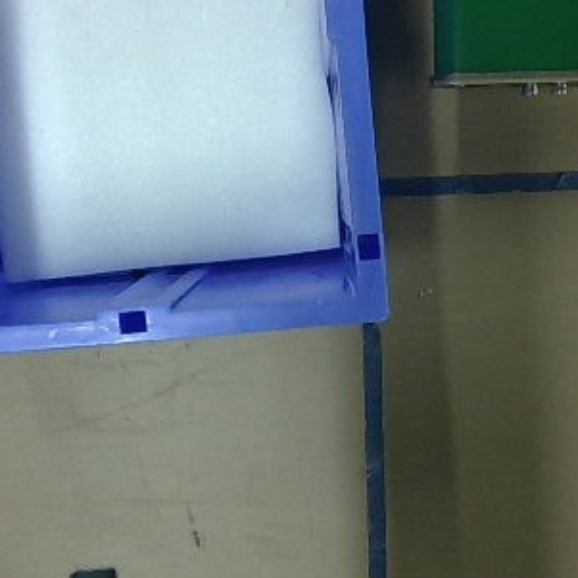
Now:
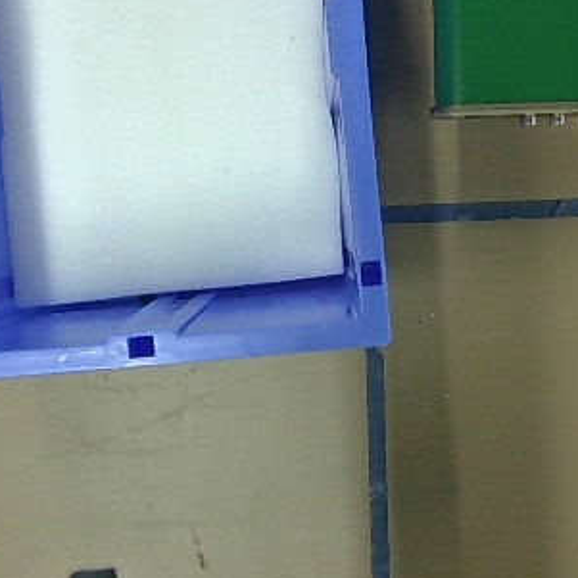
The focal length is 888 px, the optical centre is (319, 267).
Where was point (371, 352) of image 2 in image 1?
[368, 327]
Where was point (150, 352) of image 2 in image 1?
[142, 327]
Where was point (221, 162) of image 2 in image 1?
[215, 133]
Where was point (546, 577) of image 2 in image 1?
[544, 554]
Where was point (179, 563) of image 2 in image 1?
[173, 541]
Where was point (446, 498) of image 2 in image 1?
[444, 475]
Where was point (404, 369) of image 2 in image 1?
[401, 345]
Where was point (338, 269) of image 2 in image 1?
[335, 243]
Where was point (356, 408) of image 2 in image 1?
[352, 384]
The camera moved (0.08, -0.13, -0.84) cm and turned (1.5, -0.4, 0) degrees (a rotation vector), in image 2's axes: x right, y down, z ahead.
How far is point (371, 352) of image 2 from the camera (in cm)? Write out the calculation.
In image 1: (368, 327)
Lens distortion: small
Corrected for the turn = (368, 327) rotated by (-1.5, 0.4, 0) degrees = (374, 350)
Shift in x = 374 - 371 = 3 px, too small to triangulate
Depth by eye ~ 42.1 cm
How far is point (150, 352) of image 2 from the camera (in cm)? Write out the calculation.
In image 1: (142, 327)
Lens distortion: small
Corrected for the turn = (142, 327) rotated by (-1.5, 0.4, 0) degrees = (148, 350)
Shift in x = 148 - 150 = -2 px, too small to triangulate
Depth by eye ~ 30.2 cm
